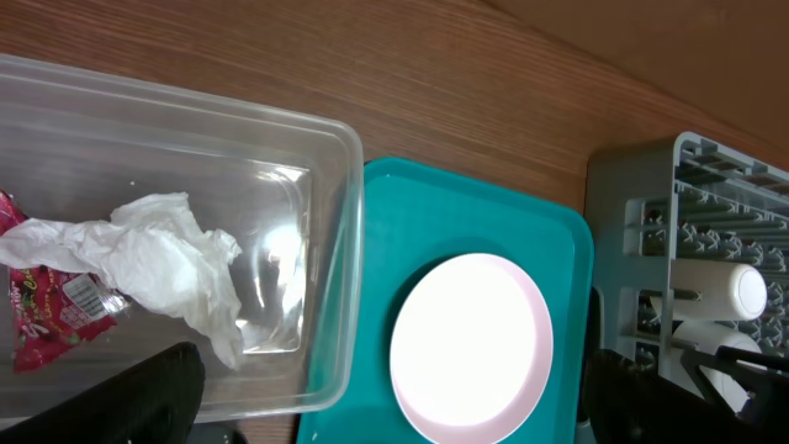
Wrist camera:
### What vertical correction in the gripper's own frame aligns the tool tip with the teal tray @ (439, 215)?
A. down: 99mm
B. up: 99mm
A

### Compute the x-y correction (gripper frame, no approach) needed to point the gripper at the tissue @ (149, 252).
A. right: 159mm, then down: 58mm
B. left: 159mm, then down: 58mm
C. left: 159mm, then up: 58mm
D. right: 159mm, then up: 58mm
B

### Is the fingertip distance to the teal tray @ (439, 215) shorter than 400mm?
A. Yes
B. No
A

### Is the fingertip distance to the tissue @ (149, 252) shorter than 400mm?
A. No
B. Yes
B

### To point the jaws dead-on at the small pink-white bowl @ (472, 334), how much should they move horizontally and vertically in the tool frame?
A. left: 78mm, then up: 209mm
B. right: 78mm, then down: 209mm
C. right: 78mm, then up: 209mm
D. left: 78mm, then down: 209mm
B

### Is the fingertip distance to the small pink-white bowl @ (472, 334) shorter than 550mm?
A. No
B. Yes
B

